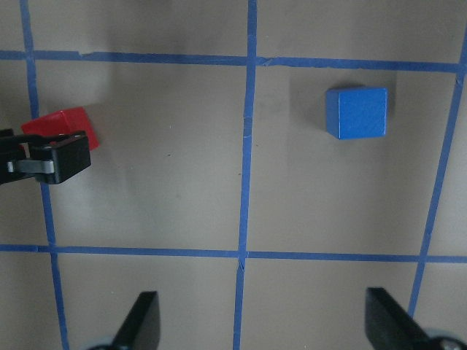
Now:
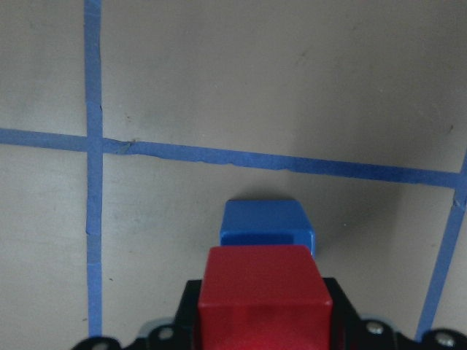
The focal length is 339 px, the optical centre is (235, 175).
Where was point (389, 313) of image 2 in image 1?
[421, 154]
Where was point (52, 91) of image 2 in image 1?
[228, 30]
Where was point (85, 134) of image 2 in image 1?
[246, 55]
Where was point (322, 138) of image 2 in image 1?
[380, 47]
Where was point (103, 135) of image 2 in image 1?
[256, 55]
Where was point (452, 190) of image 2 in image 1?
[455, 74]
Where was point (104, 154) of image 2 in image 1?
[256, 66]
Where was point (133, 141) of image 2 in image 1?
[274, 57]
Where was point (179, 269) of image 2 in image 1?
[298, 135]
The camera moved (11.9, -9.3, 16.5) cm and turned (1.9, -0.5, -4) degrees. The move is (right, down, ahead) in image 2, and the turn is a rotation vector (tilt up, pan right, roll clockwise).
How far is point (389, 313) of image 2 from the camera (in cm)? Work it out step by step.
Match in image 1: (421, 154)
Lens distortion: small
With the camera's turn undone = (421, 154) rotated by (-1.9, 0.5, 4) degrees = (425, 178)
Shift in y = 178 - 313 = -135 px
Pixels from centre = 178 - 175 = 3 px
Depth = (focal length * move down - pixels from centre * move ahead) / shift = (339 * (-9.3) - 3 * 16.5) / (-135) = (-3152.7 - 49.5) / (-135) = -3202.2 / (-135) = 23.7 cm
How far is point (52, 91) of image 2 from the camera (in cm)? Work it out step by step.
Match in image 1: (228, 30)
Lens distortion: small
With the camera's turn undone = (228, 30) rotated by (-1.9, 0.5, 4) degrees = (241, 43)
Shift in x = 241 - 52 = 189 px
Pixels from centre = 241 - 235 = 6 px
Depth = (focal length * move right - pixels from centre * move ahead) / shift = (339 * 11.9 - 6 * 16.5) / 189 = (4034.1 - 99) / 189 = 3935.1 / 189 = 20.8 cm
